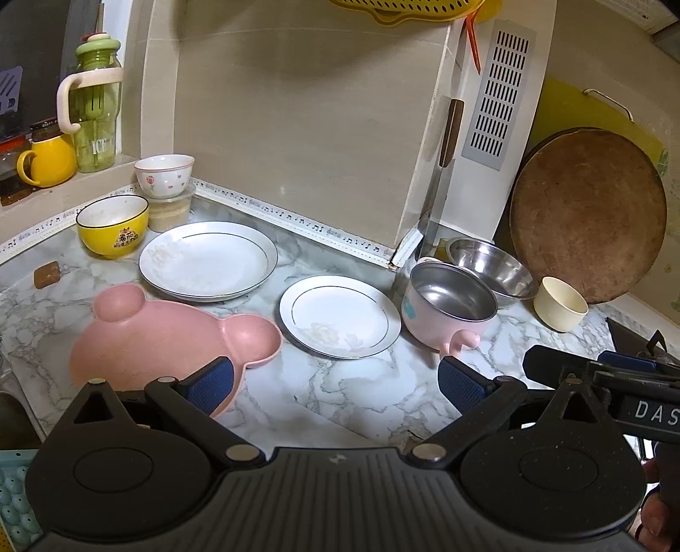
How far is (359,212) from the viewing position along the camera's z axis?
44.0cm

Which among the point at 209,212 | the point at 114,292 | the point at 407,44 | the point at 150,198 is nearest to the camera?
the point at 407,44

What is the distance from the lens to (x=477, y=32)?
0.41m

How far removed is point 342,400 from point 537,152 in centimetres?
53.0

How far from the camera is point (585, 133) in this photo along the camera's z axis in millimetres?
396

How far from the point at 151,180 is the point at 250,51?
0.26 meters

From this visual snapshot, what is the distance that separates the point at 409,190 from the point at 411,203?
43 mm

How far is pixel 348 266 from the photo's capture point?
0.47 metres

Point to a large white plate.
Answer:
(208, 260)

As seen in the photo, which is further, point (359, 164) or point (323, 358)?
point (359, 164)

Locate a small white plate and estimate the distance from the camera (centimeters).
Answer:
[340,314], 42.2 centimeters

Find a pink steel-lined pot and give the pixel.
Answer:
(450, 303)

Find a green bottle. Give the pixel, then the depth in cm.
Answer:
[94, 105], 36.1 cm

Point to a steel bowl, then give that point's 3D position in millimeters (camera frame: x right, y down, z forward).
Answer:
[491,265], at (297, -35, 562)

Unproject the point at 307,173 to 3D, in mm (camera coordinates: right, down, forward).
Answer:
(-42, -160, 447)

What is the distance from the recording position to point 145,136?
47.9 centimetres

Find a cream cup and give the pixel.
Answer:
(559,301)

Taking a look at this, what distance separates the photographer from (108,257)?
41.9 centimetres

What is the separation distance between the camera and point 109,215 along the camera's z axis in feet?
1.49

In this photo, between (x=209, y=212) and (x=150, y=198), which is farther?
(x=209, y=212)

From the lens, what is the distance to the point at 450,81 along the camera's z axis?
1.198 ft

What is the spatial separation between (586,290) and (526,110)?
0.40m

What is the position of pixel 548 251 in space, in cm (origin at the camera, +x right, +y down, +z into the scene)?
(43.0, -6.4, 54.4)
